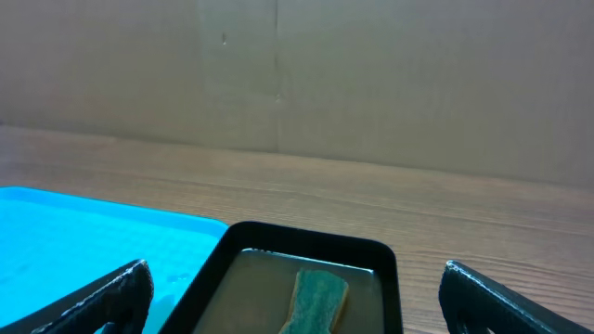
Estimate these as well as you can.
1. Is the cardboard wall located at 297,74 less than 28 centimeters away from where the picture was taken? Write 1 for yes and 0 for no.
0
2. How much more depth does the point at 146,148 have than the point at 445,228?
The point at 146,148 sits 23.1 centimeters further back.
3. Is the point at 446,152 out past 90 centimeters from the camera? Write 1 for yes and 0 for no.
0
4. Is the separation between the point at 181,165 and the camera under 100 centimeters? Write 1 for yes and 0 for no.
1
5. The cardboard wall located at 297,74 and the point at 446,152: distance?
Straight line: 33.3 centimeters.
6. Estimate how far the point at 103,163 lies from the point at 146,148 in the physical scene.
9.5 centimeters or so.
